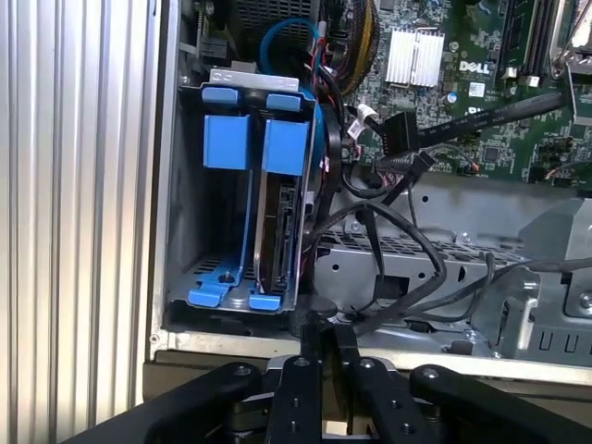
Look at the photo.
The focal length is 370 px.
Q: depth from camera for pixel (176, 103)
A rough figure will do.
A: around 17 centimetres
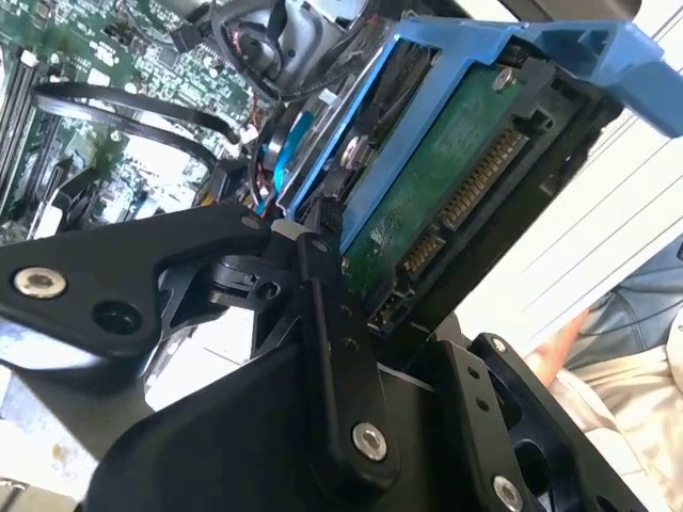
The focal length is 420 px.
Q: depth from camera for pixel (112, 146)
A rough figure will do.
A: around 34 centimetres
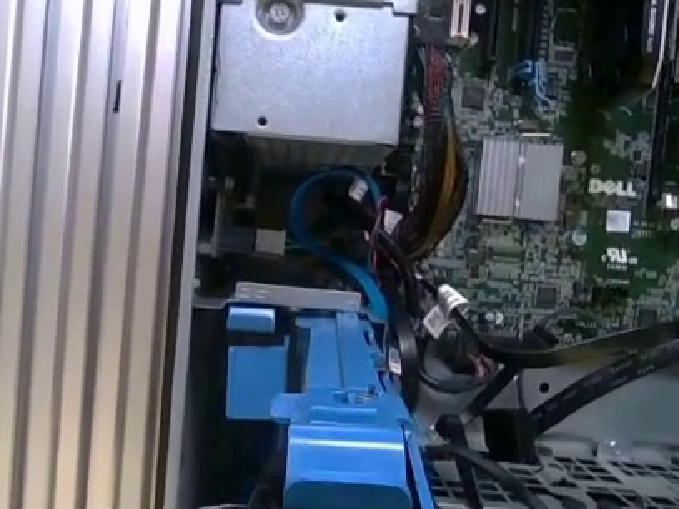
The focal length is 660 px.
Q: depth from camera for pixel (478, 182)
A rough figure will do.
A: around 36 centimetres
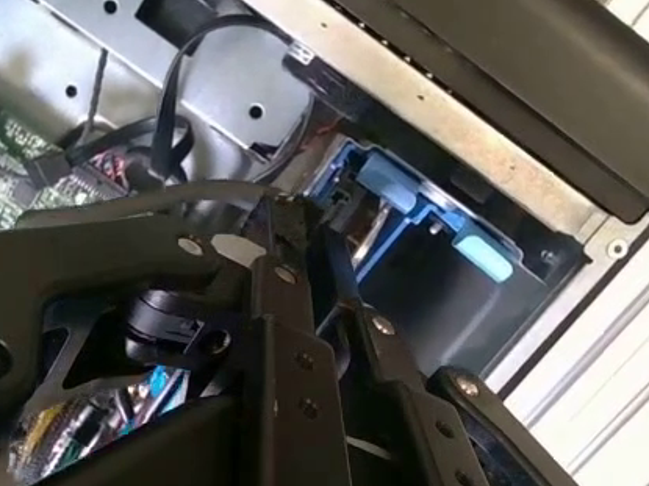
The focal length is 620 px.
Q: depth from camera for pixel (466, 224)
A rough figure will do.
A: around 17 centimetres
